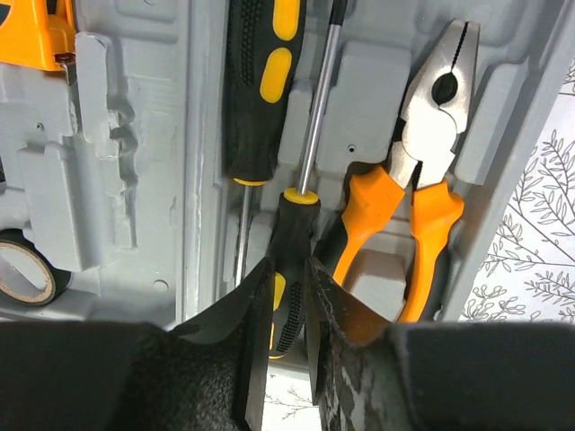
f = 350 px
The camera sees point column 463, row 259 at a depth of 15.5 cm.
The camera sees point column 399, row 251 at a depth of 17.2 cm.
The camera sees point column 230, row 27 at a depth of 12.4 cm.
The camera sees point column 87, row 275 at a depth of 19.7 cm.
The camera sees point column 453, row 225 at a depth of 15.7 cm.
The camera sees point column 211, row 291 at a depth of 17.2 cm.
